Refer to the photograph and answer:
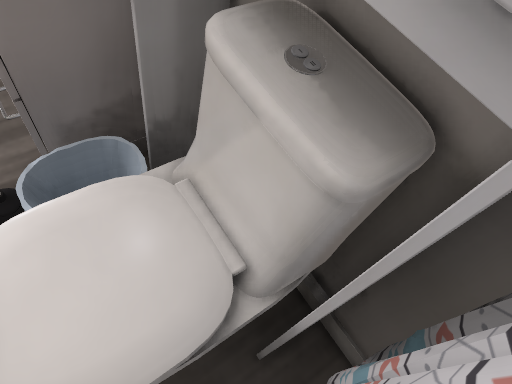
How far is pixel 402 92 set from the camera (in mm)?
545

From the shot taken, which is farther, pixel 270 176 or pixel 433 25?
pixel 270 176

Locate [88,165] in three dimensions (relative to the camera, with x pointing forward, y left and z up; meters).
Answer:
(1.008, 0.459, 0.073)

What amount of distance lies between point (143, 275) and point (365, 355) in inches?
26.21

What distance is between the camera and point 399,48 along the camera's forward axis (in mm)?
519

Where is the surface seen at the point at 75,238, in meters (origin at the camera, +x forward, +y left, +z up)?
(0.632, 0.311, -0.080)

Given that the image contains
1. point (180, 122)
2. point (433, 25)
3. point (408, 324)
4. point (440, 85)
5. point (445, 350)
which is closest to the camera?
point (433, 25)

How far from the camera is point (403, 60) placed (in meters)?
0.52

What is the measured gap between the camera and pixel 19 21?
721 millimetres

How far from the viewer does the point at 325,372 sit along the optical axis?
102.0 cm

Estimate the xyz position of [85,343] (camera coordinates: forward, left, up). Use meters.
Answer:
(0.554, 0.257, -0.228)

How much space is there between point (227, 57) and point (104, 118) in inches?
26.93

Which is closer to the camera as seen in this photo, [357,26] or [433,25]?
[433,25]

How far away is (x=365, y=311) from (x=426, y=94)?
56.3 centimetres

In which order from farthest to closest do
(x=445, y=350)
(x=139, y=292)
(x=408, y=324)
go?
(x=408, y=324)
(x=139, y=292)
(x=445, y=350)

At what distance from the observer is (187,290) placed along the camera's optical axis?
621 mm

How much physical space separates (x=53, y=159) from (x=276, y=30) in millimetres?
683

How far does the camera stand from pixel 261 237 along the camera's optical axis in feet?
2.06

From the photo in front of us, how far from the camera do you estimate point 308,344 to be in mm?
1050

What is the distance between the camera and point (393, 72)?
543 millimetres

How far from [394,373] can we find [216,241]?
0.36m

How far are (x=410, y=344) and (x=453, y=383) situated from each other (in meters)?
0.32

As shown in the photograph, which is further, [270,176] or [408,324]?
[408,324]
